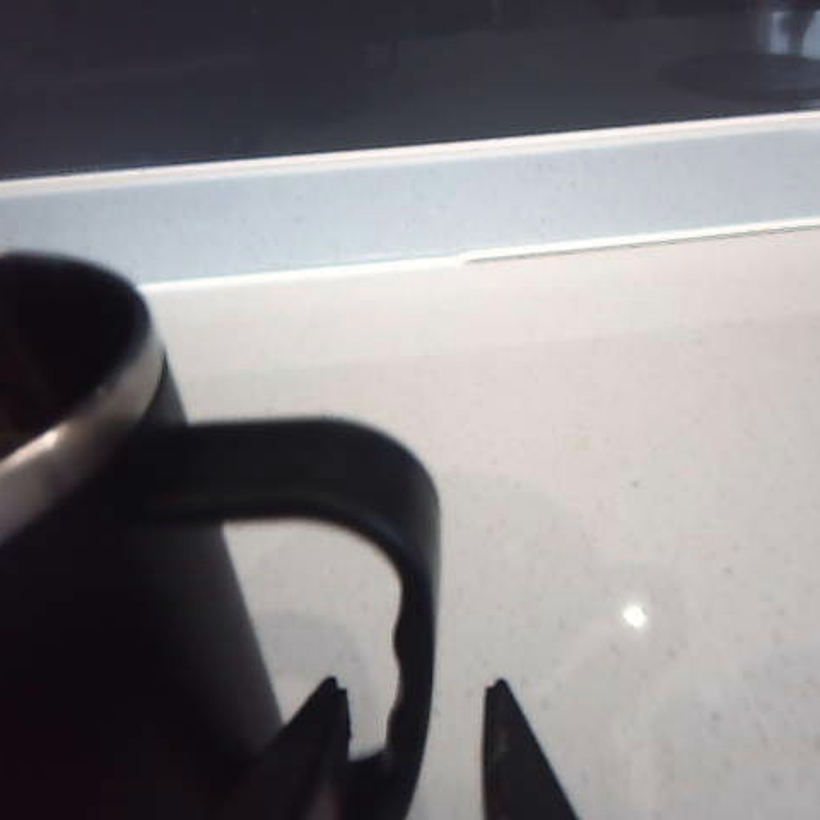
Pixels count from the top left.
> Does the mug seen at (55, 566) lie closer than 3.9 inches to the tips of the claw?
Yes
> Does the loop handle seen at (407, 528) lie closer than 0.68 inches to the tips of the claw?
No
